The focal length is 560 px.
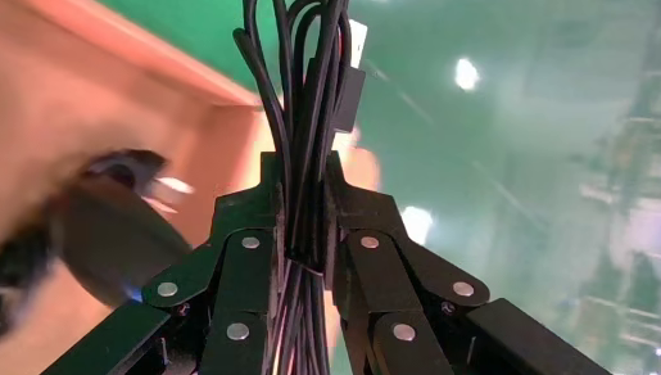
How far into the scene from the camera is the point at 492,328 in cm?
9.6

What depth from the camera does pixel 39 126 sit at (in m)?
0.306

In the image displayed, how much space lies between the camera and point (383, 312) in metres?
0.097

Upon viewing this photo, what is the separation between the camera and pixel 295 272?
0.149 m

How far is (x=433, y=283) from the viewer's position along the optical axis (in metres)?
0.107

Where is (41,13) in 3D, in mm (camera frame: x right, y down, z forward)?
(-162, -98, 295)

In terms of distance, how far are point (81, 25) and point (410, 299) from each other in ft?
0.905

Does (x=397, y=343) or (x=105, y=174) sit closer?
(x=397, y=343)

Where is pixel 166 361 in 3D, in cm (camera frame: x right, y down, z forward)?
(-2.9, 3.0, 9.5)

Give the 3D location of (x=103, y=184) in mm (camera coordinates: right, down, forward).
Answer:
(-133, -2, 315)

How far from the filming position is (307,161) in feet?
0.479

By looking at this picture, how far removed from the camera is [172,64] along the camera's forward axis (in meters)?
0.331

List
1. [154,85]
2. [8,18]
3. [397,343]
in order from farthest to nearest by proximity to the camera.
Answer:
[154,85] → [8,18] → [397,343]

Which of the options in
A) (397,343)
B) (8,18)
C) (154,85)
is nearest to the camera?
(397,343)

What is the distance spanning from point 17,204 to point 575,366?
304 millimetres

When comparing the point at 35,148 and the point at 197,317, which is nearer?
the point at 197,317

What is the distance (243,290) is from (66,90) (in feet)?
0.887

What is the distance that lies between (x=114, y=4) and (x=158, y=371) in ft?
0.999

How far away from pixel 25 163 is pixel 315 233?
0.760 ft

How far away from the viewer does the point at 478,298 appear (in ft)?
0.339

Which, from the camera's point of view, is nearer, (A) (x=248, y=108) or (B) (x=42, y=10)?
(B) (x=42, y=10)

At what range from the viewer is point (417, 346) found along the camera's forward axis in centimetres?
9.0

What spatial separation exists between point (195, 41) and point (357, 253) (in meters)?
0.317
